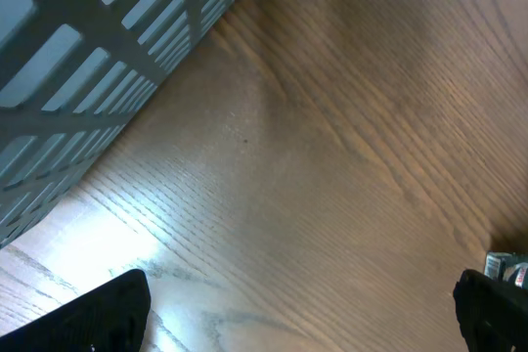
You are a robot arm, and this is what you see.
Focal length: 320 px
Q1. Based on the hand-eye camera, up or down to aim at the grey slatted basket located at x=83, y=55?
A1. Direction: up.

Q2. Determine whether the grey slatted basket is positioned to the right of the gripper in the frame. (yes/no)
A2. no

Q3. How far is it, along the gripper's heading, from the fingertips to the grey slatted basket, in m?
A3. About 0.047 meters, forward only.

